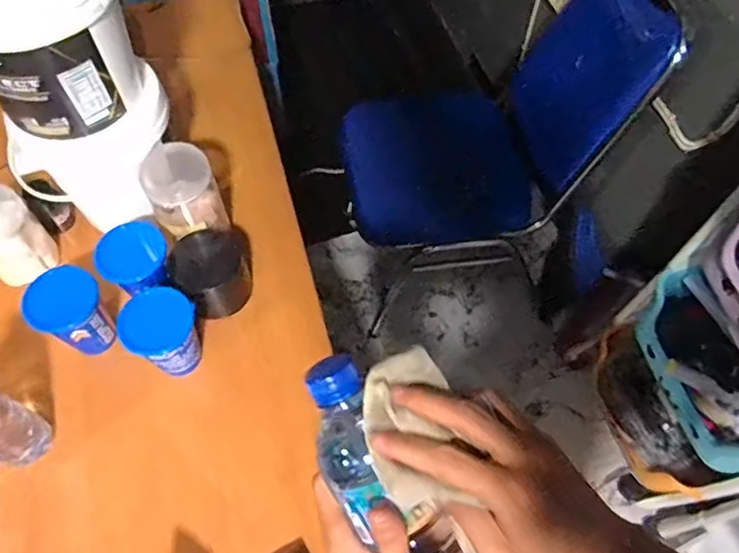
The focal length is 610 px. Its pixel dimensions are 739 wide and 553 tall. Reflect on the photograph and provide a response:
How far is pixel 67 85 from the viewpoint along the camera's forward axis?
69.6cm

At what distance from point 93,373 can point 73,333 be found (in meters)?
0.083

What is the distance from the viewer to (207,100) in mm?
1099

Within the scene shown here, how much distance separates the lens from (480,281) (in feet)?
5.867

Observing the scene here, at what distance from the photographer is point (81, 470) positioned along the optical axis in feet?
2.580

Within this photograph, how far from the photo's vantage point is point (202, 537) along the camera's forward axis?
737 millimetres

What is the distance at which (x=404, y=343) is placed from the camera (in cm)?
174.3

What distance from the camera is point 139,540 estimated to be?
74.5cm

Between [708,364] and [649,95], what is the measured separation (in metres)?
0.530

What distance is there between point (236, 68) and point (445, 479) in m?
0.985

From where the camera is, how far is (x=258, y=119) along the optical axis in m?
1.082

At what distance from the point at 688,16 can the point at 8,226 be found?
4.021ft

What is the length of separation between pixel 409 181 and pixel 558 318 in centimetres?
62.3

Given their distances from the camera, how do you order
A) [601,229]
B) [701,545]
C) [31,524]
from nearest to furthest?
1. [31,524]
2. [701,545]
3. [601,229]

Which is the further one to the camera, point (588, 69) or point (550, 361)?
point (550, 361)

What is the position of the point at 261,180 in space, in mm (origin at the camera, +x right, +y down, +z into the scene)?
(-179, -160, 1017)

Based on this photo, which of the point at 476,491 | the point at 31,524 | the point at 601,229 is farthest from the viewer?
the point at 601,229

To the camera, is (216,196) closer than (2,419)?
No

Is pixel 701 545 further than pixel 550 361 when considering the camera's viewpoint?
No

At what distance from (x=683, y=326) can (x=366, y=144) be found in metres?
0.800

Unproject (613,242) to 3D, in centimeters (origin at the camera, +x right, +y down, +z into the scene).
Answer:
(66.7, -9.4, 166.7)

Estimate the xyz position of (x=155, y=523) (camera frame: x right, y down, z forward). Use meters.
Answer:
(-0.261, 0.302, 0.752)

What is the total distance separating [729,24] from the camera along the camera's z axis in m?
1.089
